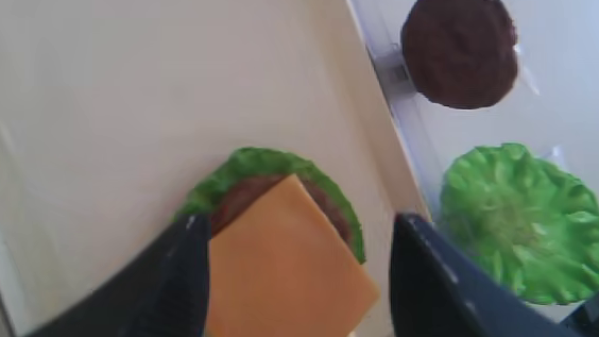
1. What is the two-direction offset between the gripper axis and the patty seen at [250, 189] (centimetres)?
Left by 2.5 centimetres, down by 6.7 centimetres.
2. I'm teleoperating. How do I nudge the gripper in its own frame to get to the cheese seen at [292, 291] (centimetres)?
Left by 0.3 centimetres, down by 11.0 centimetres, forward by 11.1 centimetres.
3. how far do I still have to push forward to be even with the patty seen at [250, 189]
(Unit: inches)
Approximately 5.4 inches.
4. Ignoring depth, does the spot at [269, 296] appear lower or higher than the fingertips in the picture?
Lower.
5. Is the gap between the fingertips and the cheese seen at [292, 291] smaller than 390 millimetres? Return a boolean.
True
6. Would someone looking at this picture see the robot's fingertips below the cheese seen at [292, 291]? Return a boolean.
False.
